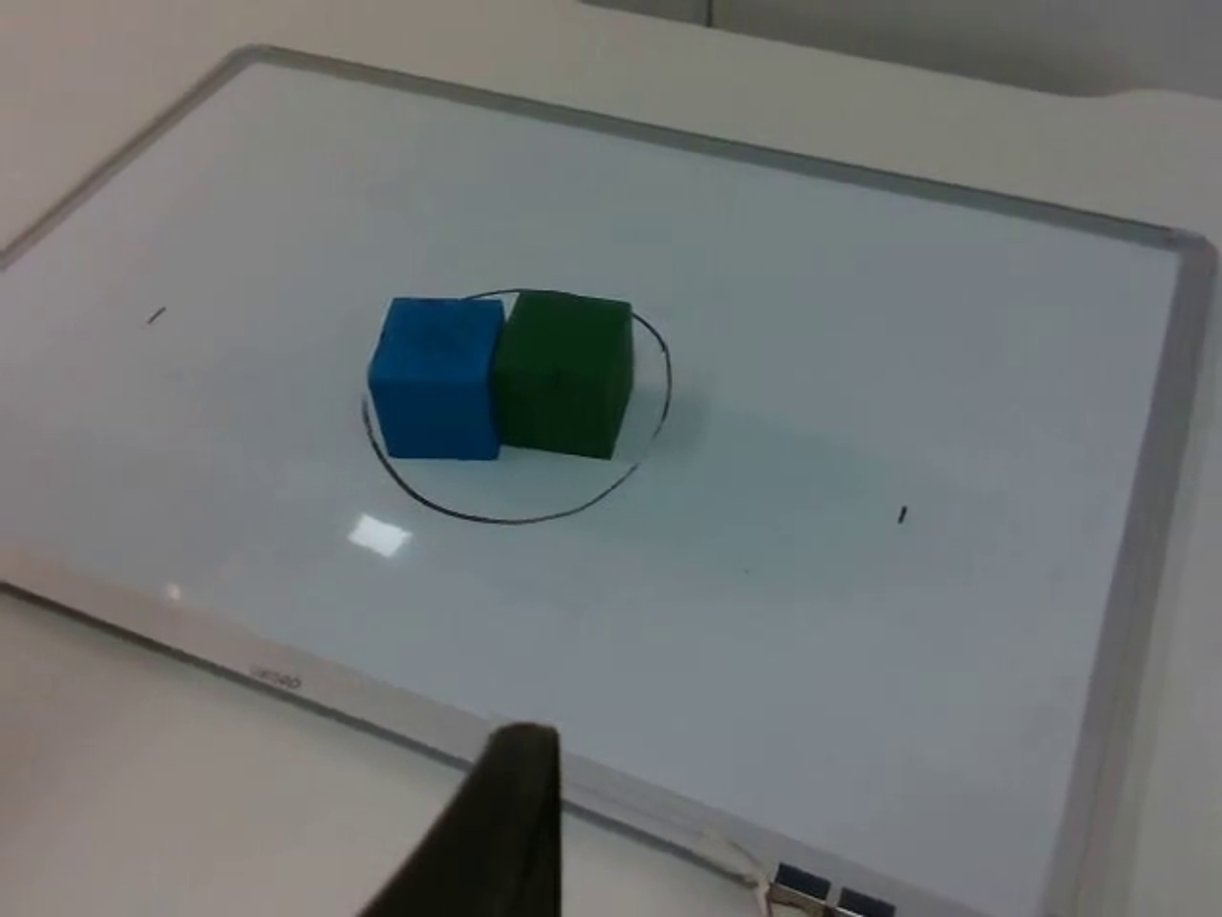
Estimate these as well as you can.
> In the robot's view, is the blue cube at pixel (x=430, y=367) wider than 0.09 meters? Answer yes or no.
no
> In camera terms, the target is the green cube at pixel (x=562, y=363): what left/right, up/down and forward/back move should the blue cube at pixel (x=430, y=367) make to get there? Use m. Count right and down and forward as positive.
[0.053, -0.001, -0.003]
